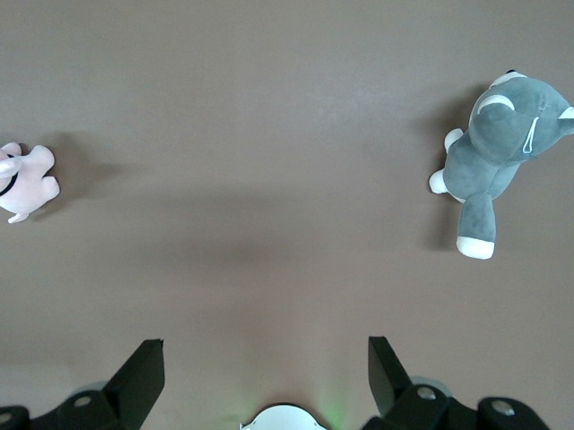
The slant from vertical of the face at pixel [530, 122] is 76 degrees.
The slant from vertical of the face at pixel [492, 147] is 31 degrees.
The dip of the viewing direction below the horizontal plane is 78 degrees.
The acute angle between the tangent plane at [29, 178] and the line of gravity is 10 degrees.
